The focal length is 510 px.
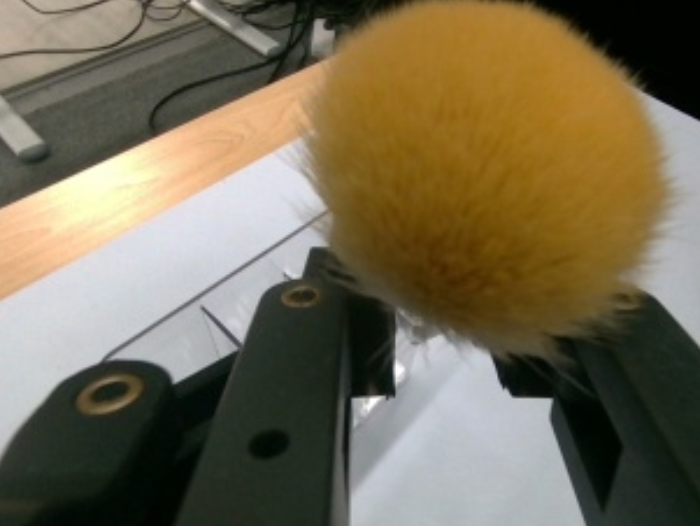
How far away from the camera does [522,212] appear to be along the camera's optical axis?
0.068 m

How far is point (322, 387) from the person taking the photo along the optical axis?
2.54 inches

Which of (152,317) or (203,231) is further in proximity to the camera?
(203,231)

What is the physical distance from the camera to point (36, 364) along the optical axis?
0.987 ft

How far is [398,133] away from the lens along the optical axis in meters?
0.072

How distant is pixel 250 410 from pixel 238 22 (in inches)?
79.10

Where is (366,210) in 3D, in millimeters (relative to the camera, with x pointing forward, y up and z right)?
(74, 8, 3)

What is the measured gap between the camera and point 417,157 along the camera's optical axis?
0.232 feet

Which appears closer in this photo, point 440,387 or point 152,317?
point 440,387

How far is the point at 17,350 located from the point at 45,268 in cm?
8.0

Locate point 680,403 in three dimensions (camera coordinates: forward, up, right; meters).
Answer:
(0.057, -0.017, 0.040)

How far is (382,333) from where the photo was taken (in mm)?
89

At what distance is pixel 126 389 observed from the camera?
0.069 metres

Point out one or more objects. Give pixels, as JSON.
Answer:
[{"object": "clear organizer", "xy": [222, 308]}]

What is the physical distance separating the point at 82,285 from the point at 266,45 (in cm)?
160.5

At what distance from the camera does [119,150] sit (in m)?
1.436

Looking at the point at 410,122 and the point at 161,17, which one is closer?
the point at 410,122
